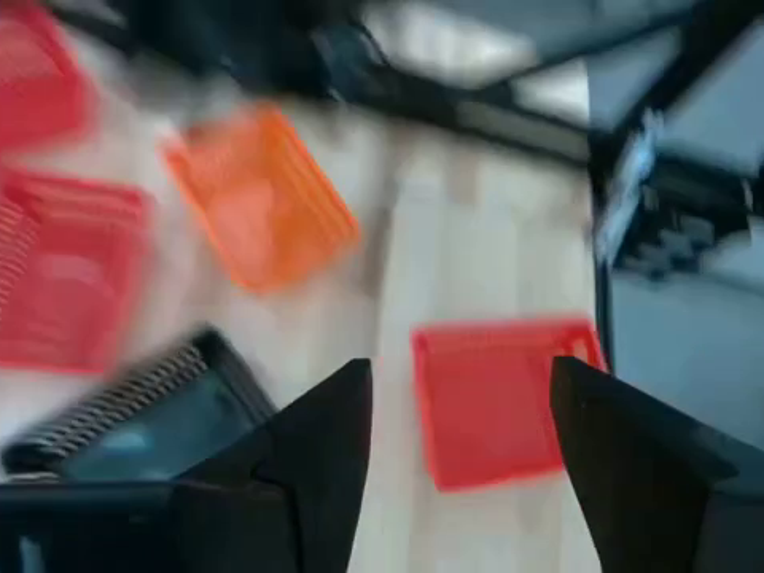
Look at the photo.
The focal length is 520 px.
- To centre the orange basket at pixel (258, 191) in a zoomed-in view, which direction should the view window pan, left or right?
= left
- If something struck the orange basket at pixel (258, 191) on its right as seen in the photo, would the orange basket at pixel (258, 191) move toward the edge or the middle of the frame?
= the edge
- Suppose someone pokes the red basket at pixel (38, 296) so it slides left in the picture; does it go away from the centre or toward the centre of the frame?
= away from the centre
